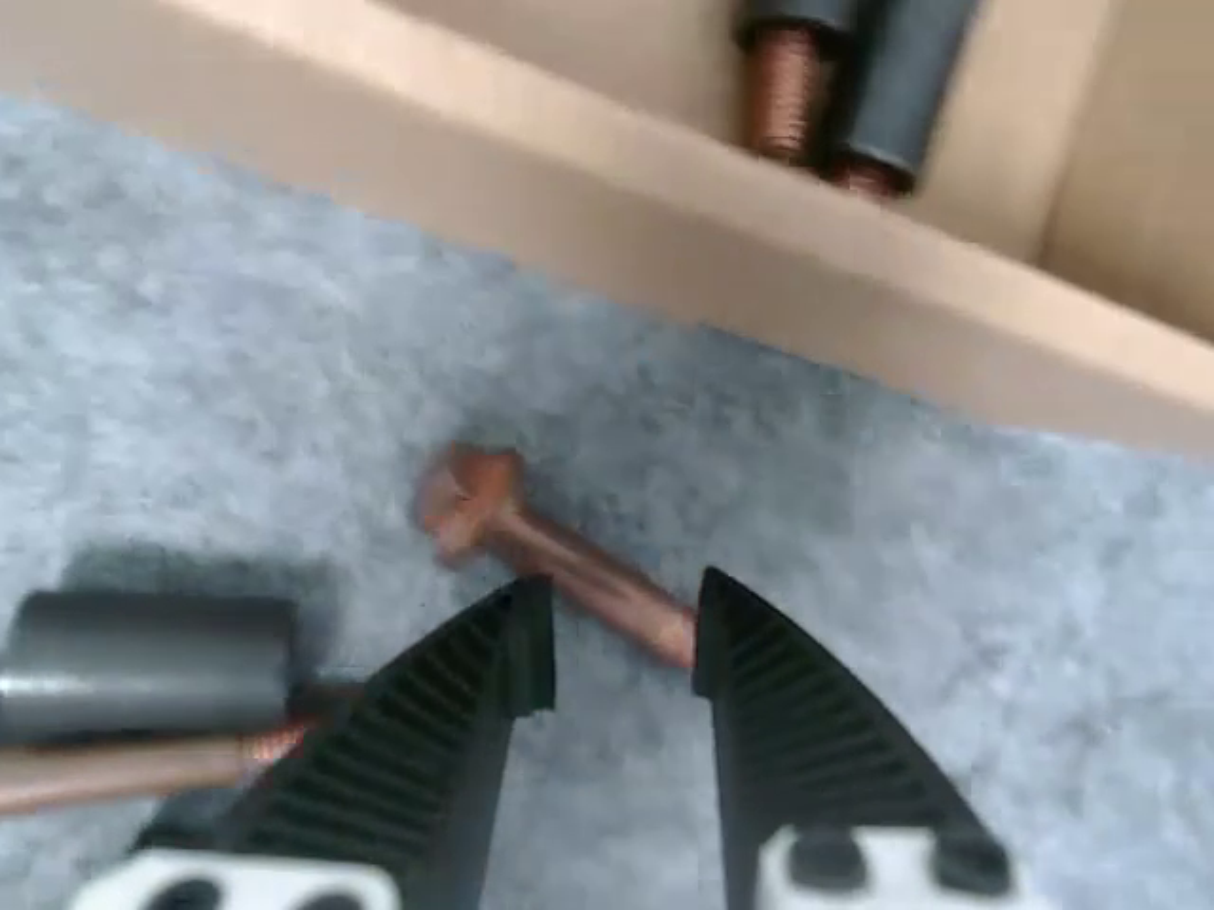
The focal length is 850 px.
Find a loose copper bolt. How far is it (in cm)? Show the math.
Pixel: (515, 533)
Edges: (421, 480), (673, 595)
Span in the image = √((673 - 421)² + (595 - 480)²) = 277 px
Physical span ≈ 4.5 cm
Distance = focal length · physical span / span in the image = 850 · 4.5 / 277 = 13.8 cm
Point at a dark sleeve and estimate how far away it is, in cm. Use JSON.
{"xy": [154, 660], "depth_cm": 11.3}
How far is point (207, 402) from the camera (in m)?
0.12
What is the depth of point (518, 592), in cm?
12.6
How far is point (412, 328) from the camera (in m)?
0.13
